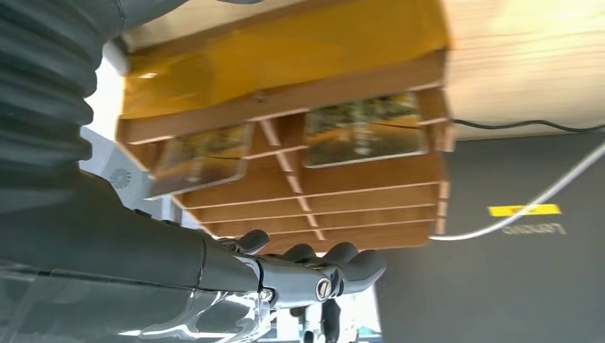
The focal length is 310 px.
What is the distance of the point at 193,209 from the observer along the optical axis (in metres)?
0.278

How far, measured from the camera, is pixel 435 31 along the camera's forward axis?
0.172 meters

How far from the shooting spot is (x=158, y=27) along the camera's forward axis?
0.691 feet

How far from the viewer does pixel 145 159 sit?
223 millimetres

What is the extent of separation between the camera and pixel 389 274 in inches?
13.27

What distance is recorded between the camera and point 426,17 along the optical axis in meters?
0.174
